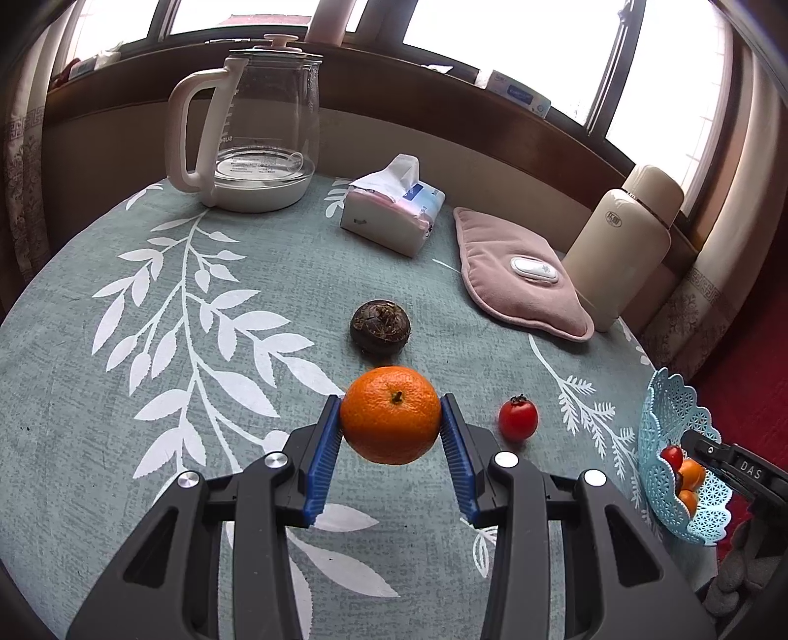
1. Suppose the wrist-camera picture is spun 180 degrees. Of the orange near <389, 409> or the tissue pack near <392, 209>, which ends up closer to the image's bottom?
A. the orange B. the tissue pack
B
2. Is the statement that the tissue pack outsizes the orange near <389, 409> in real life untrue?
A. no B. yes
A
3. If this image had been mistakenly mirrored left-to-right, on which side of the red tomato near <518, 418> would the tissue pack appear, right or left?
A. left B. right
B
4. Standing equally far from each, which of the red tomato near <518, 418> or the tissue pack would call for the longer focal length to fill the shot?
A. the tissue pack B. the red tomato
B
5. If you read the image row by row starting at the top edge, which of the tissue pack or the red tomato near <518, 418> comes up first?
A. the tissue pack B. the red tomato
A
6. Moving straight at a fixed speed, which of the tissue pack or the orange near <389, 409> would take the camera more seconds to touch?
A. the tissue pack B. the orange
A
